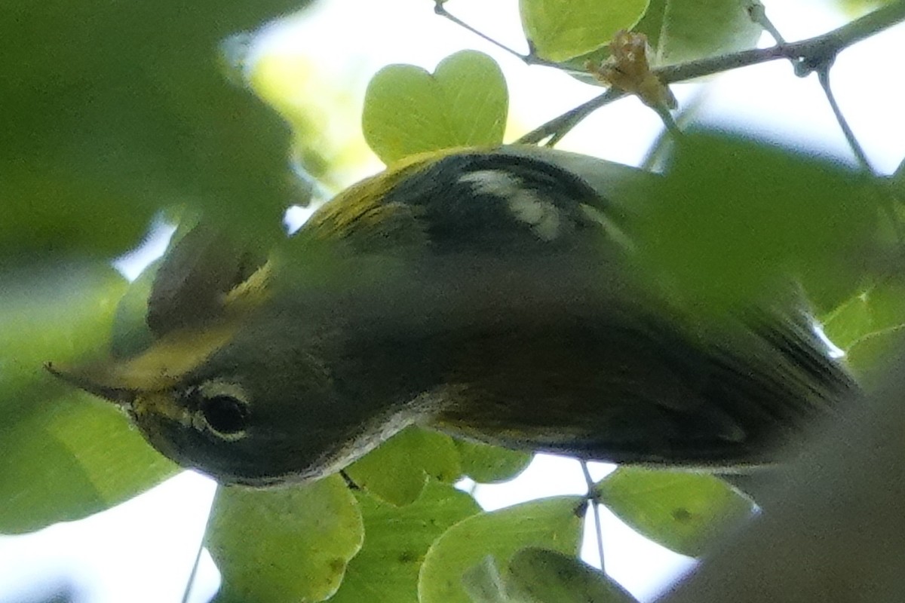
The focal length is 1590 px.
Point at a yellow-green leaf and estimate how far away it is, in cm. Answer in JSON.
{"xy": [674, 506], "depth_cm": 19.8}
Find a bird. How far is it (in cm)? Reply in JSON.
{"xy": [466, 335], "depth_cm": 16.3}
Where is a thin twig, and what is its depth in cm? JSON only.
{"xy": [596, 512], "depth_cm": 20.2}
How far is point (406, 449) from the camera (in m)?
0.20
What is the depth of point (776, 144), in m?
0.08
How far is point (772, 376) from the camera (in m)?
0.19
